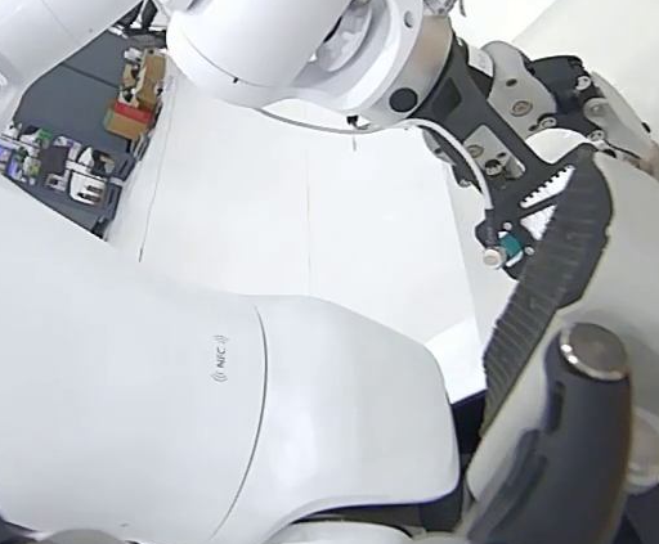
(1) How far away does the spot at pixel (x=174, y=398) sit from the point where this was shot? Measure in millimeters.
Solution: 456 millimeters
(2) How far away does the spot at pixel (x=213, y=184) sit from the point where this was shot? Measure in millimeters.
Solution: 3567 millimeters
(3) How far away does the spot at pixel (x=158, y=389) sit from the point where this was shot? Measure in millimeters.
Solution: 451 millimeters
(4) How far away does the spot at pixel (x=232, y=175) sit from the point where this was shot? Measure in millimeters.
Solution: 3393 millimeters
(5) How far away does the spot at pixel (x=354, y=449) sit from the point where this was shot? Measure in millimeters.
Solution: 502 millimeters
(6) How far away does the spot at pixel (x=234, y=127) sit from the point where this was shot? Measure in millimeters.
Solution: 3627 millimeters
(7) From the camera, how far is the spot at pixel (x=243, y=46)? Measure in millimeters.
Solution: 290 millimeters
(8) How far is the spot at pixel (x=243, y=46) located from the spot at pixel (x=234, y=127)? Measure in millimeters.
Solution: 3465 millimeters
